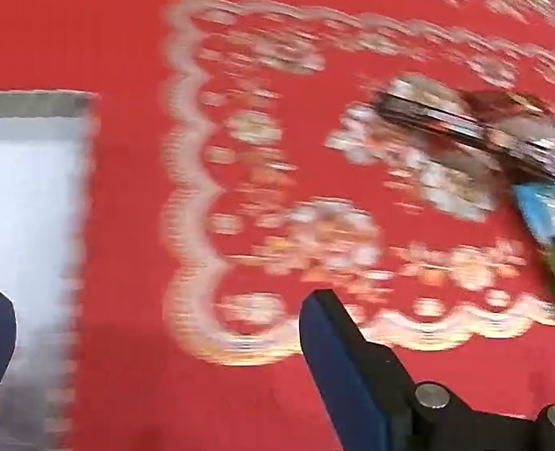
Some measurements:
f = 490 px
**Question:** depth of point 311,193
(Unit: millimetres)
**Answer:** 275 millimetres

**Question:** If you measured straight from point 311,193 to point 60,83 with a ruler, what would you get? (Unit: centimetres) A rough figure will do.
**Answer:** 17 centimetres

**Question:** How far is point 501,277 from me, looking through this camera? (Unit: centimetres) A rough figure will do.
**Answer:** 28 centimetres

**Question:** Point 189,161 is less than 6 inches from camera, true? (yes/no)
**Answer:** no

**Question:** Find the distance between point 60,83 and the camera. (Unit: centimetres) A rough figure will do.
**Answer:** 28 centimetres

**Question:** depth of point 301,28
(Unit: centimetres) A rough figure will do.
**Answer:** 36 centimetres

